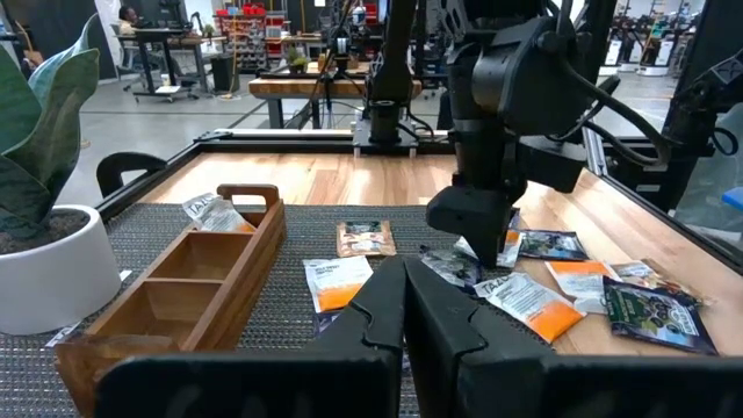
Going sideways, which direction moves the gripper toward the wooden tray at (181, 311): right or left? Left.
Which way must the wooden tray at (181, 311) move to reach the white pot at (60, 282), left or right? Left.
Along the gripper's pointing axis, does a displacement of 10 centimetres bring the fingertips beyond the plane level with the wooden tray at (181, 311)? No.
